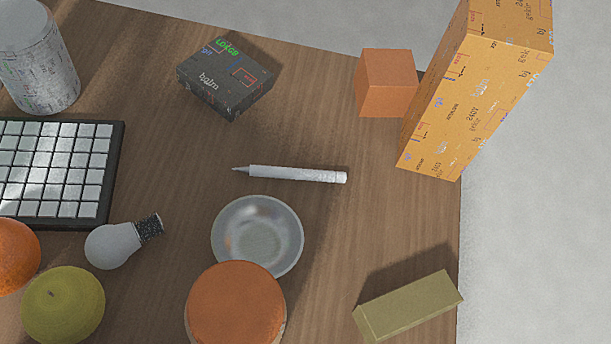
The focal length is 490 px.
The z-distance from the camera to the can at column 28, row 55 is 18 inches.
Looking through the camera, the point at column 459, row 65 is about 17 inches away.
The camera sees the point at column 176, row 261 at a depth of 19 inches.
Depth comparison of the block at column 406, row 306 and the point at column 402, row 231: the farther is the point at column 402, row 231.
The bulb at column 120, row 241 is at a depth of 18 inches.
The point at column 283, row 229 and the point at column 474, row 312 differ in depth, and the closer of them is the point at column 283, row 229.
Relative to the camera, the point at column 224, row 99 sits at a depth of 22 inches.
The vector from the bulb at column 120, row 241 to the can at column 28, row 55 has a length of 8 inches.
